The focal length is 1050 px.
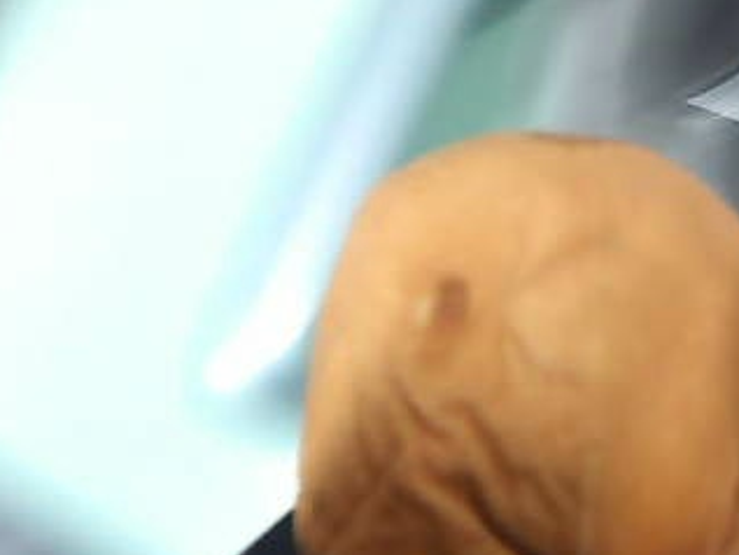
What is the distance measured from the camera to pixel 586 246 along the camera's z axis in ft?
0.29

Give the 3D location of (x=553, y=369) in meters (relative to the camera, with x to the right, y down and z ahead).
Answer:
(0.015, 0.007, 0.083)

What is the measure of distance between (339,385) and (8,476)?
0.23m

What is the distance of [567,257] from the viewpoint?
8.7 centimetres

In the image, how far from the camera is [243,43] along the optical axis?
0.905 ft

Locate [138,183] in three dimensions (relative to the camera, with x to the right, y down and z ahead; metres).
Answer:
(-0.059, -0.025, 0.286)

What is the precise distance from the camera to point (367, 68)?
0.22 m

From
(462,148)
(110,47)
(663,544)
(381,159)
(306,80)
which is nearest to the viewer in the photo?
(663,544)

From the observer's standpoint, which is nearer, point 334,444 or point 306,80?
point 334,444

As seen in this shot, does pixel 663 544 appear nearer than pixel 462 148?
Yes

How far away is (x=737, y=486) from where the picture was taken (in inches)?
3.26

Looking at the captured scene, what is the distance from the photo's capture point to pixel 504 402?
0.271 feet

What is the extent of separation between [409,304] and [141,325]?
203 millimetres

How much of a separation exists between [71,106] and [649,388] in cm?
24.5

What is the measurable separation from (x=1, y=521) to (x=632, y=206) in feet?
1.16

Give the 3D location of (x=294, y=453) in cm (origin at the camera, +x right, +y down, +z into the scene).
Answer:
(-1.8, 4.3, 26.1)

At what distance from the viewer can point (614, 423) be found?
0.08 metres

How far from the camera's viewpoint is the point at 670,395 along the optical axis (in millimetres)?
82

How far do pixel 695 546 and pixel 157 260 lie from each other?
21.8 cm

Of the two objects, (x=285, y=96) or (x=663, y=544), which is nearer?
(x=663, y=544)

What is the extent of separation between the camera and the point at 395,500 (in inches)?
3.33

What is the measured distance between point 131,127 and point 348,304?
8.12 inches

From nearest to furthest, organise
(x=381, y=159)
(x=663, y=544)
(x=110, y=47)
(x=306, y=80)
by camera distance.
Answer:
(x=663, y=544)
(x=381, y=159)
(x=306, y=80)
(x=110, y=47)
